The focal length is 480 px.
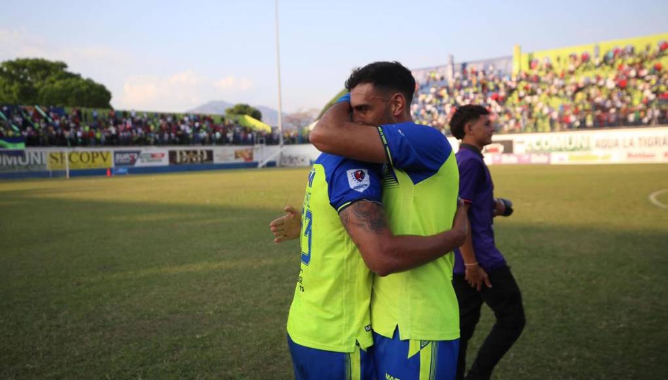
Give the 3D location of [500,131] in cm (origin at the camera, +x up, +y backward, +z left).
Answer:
(502, -4072, -1427)

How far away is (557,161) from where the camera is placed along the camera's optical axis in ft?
113

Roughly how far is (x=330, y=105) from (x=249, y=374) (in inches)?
101

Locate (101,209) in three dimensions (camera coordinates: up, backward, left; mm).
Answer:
(-600, -14773, 7230)

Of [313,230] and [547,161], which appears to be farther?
[547,161]

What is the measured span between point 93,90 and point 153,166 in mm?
28336

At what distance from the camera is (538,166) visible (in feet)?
105

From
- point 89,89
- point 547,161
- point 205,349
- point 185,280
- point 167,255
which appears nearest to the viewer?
point 205,349

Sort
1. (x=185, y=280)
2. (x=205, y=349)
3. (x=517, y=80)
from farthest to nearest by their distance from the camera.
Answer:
(x=517, y=80) > (x=185, y=280) > (x=205, y=349)

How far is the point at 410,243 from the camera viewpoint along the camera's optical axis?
66.6 inches

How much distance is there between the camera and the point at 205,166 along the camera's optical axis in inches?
1768

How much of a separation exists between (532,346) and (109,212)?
506 inches

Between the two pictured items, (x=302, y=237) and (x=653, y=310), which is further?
(x=653, y=310)

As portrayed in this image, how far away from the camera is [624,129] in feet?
105

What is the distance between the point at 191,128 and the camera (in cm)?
4912

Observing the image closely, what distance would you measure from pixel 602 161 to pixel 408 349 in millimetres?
36132

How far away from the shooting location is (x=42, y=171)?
35281mm

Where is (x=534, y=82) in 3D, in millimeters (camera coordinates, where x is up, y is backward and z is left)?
(10241, -45219, -19019)

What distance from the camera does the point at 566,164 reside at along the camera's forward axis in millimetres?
32750

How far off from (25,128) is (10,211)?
91.8 ft

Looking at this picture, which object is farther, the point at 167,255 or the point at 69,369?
the point at 167,255

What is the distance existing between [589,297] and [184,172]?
3855 centimetres

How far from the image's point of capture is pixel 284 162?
50.8 m
